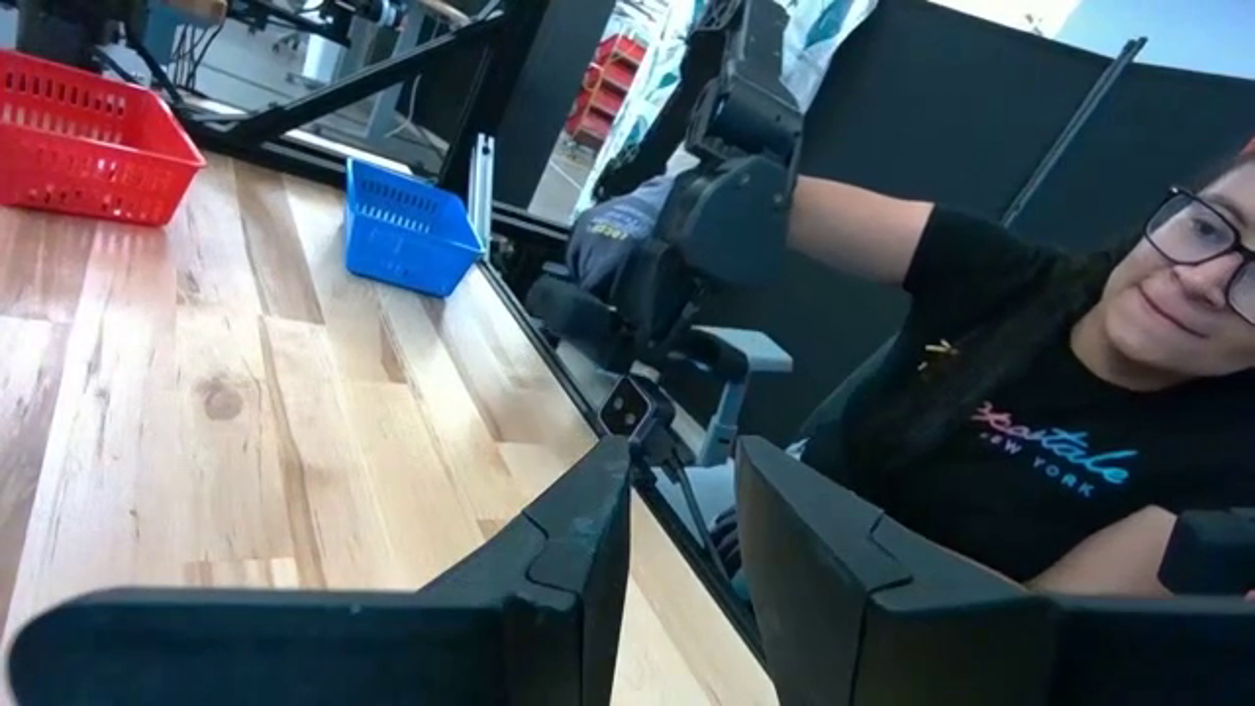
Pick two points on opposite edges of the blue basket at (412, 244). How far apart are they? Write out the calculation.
Actual size ~ 11.1 cm
Opposite edges: (346, 214), (482, 251)
Apparent size = sqrt((482 - 346)**2 + (251 - 214)**2) = 141 px
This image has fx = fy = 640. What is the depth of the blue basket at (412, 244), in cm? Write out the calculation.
Depth = focal length * actual size / apparent size = 640 * 11.1 / 141 = 50.4 cm
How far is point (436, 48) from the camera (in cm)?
65.5
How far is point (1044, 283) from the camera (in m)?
0.531
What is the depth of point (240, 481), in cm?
29.9
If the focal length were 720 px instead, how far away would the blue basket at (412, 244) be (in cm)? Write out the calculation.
Depth = focal length * actual size / apparent size = 720 * 11.1 / 141 = 56.7 cm
